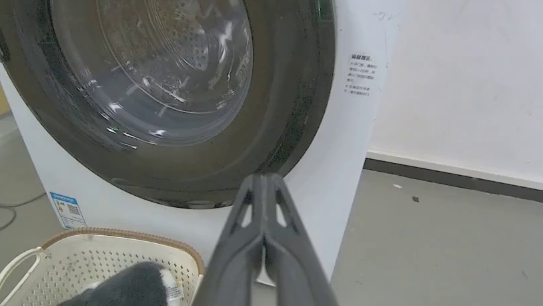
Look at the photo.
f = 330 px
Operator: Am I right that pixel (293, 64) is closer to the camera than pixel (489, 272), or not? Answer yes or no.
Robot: Yes
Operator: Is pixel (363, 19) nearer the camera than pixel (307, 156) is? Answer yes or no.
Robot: Yes
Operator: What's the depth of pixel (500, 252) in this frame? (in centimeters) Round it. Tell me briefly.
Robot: Somewhere near 80 cm.
